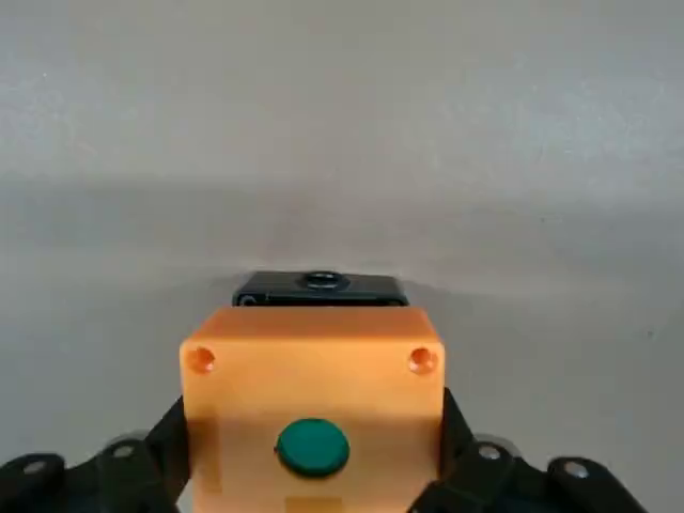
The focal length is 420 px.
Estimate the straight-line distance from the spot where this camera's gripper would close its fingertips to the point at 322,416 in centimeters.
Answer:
3.9

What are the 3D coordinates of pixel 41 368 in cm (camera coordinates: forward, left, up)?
(20.3, 14.9, -5.2)

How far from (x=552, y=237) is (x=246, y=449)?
0.157 meters

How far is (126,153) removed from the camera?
0.597ft

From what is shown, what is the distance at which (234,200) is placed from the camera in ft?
0.612

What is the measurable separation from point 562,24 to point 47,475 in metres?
0.230

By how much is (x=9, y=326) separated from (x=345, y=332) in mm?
179

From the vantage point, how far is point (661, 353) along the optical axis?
7.96 inches

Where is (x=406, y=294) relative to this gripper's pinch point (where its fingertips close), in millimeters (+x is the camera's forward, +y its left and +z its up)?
(40, -38, 36)

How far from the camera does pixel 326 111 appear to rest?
179mm

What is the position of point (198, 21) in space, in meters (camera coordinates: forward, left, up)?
(0.171, 0.061, 0.100)

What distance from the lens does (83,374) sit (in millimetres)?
203

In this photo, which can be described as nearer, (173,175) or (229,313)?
(229,313)

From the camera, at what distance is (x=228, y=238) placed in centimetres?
19.0

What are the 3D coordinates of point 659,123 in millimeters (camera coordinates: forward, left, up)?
(180, -138, 61)

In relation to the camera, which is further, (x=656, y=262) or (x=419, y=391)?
(x=656, y=262)

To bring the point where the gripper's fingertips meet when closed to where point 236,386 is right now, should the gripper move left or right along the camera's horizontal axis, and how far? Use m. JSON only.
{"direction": "left", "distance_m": 0.022}

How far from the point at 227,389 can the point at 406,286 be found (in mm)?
103

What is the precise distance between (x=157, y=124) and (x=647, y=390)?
0.872ft

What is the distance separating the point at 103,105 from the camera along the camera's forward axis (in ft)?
0.584

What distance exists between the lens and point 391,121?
180mm

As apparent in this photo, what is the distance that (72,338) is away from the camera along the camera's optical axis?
0.654ft

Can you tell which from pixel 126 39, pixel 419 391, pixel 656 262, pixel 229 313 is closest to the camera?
pixel 419 391

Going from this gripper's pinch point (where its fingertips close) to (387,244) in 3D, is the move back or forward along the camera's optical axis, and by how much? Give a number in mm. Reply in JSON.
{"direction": "forward", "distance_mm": 35}

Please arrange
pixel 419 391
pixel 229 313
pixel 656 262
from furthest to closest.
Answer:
1. pixel 656 262
2. pixel 229 313
3. pixel 419 391

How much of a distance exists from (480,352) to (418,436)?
9.4 centimetres

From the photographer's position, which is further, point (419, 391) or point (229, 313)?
point (229, 313)
